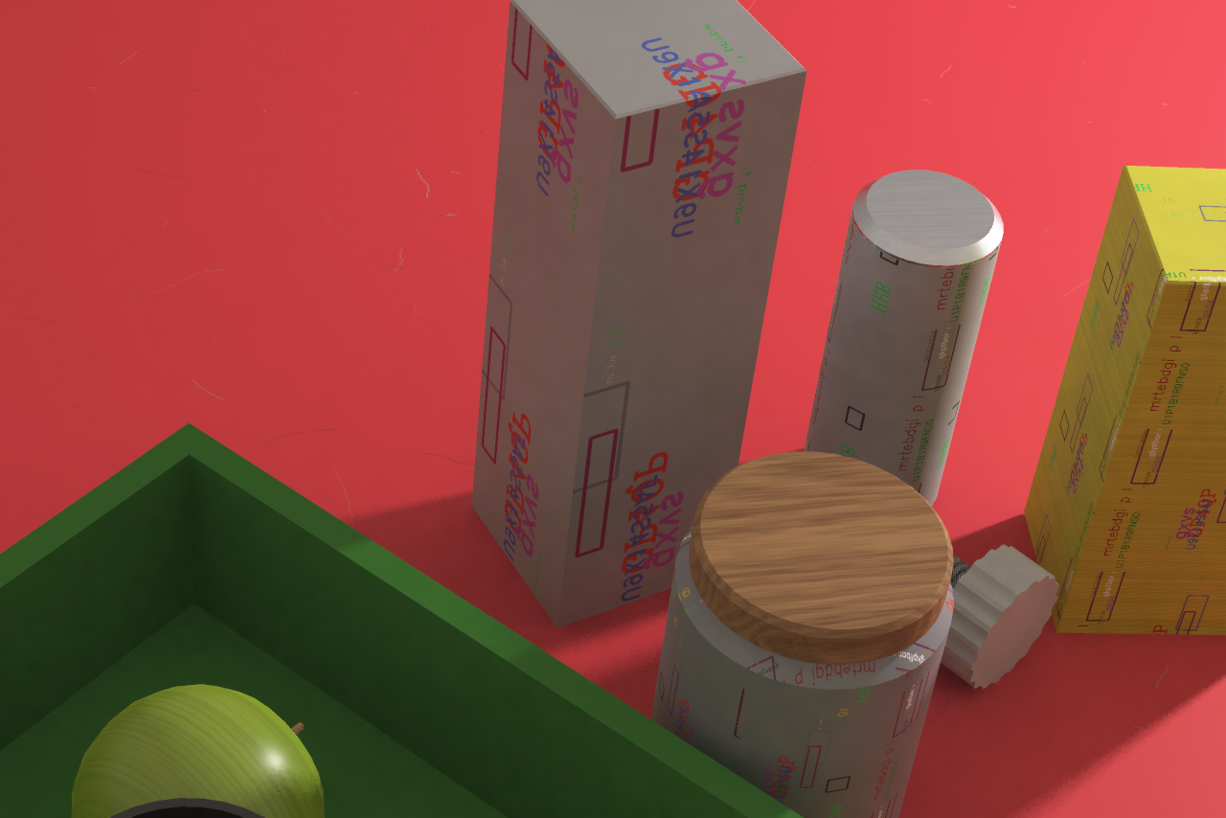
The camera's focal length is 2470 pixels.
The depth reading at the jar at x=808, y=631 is 71.1 centimetres.
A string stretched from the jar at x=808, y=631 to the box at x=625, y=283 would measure 13.4 centimetres.
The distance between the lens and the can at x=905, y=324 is 85.9 centimetres.
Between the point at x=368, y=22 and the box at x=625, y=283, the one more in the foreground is the box at x=625, y=283.
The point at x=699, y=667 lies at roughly 74.0 centimetres from the camera.
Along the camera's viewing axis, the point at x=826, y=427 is 91.0 centimetres out.
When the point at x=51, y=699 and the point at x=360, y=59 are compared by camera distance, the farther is the point at x=360, y=59.
